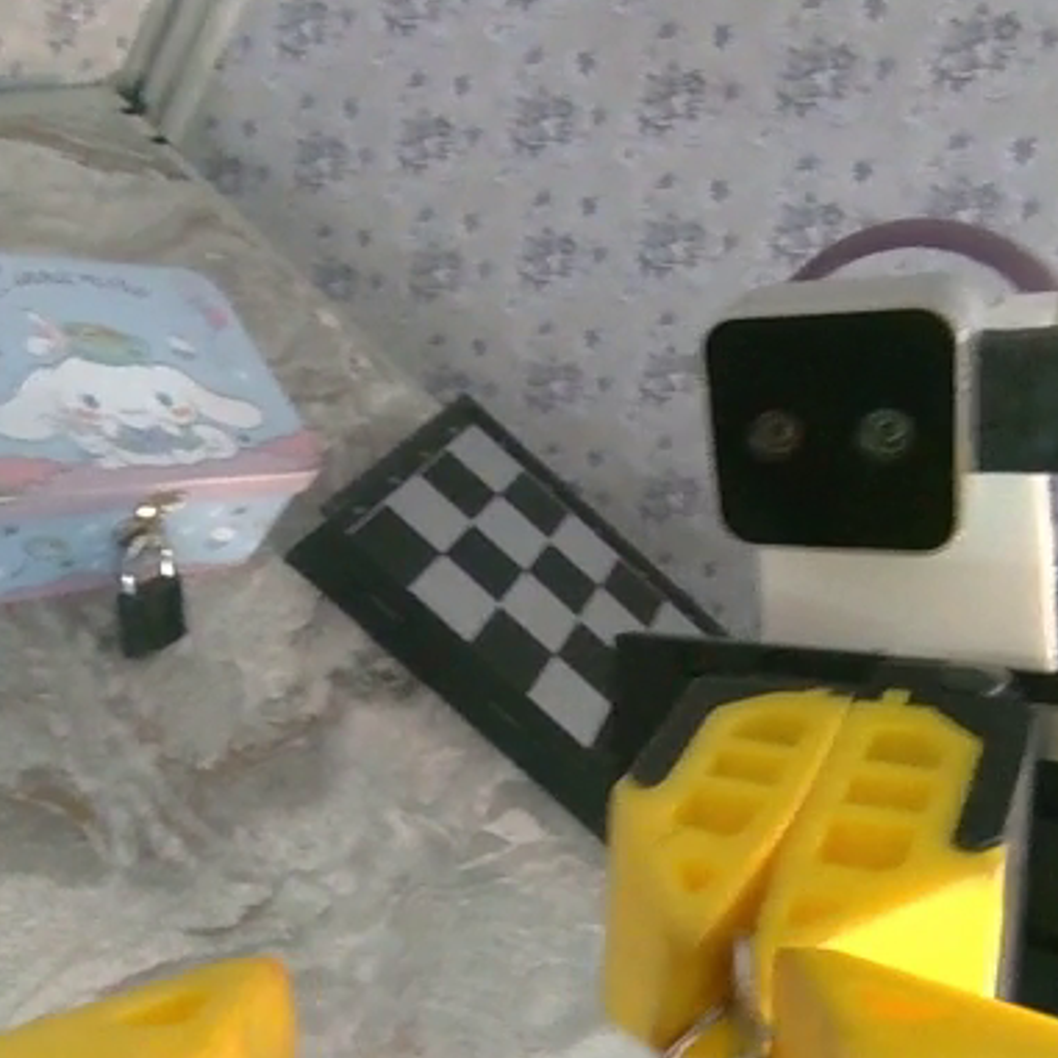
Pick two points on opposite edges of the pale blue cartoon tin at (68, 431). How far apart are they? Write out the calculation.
Real span ≈ 14.7 cm
Endpoints: (68, 259), (68, 590)
Span in the image = 590 − 259 = 331 px
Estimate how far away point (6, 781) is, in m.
0.403
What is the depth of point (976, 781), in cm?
14.4
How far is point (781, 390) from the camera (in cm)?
18.0
